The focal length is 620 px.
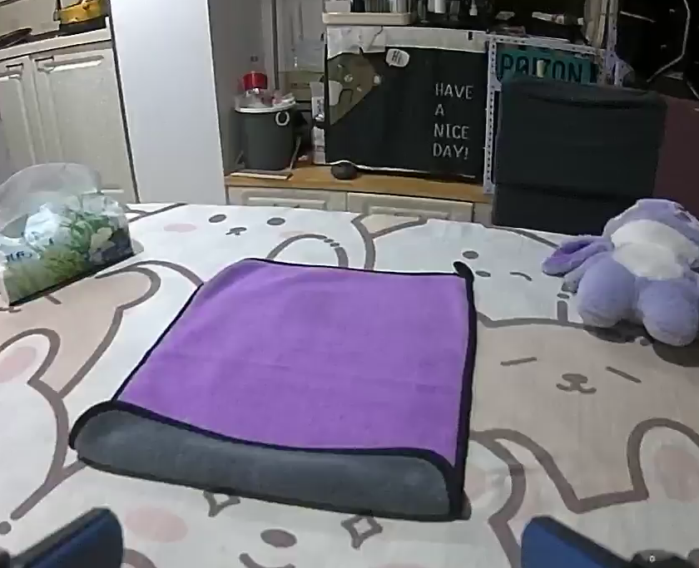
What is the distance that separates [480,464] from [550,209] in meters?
1.056

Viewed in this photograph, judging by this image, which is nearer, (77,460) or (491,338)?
(77,460)

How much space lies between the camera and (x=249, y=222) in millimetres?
821

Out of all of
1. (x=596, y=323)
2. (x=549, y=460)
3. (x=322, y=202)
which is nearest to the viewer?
(x=549, y=460)

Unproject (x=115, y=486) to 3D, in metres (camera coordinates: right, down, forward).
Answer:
(-0.173, 0.146, 0.416)

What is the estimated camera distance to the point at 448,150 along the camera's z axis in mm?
2300

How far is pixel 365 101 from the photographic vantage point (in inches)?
90.18

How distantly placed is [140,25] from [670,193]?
2.018 metres

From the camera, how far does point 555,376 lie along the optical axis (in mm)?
526

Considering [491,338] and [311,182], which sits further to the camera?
[311,182]

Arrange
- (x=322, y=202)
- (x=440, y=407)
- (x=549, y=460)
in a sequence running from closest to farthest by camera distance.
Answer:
(x=549, y=460), (x=440, y=407), (x=322, y=202)

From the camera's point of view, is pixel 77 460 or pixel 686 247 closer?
pixel 77 460

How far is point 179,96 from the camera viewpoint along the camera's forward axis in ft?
7.646

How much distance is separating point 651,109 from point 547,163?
0.277 meters

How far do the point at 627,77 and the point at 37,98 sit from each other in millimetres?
2397

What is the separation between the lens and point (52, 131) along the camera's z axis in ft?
8.350

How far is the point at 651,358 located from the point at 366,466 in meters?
0.318

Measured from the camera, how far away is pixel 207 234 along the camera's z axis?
2.612ft

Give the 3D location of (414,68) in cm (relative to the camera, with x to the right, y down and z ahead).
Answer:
(24.1, -79.9, 218.2)

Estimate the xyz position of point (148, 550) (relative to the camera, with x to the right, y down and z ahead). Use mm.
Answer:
(-133, 173, 365)

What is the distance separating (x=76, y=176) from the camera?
0.708 m

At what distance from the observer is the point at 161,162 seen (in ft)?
8.195

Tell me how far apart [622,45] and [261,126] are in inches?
54.51
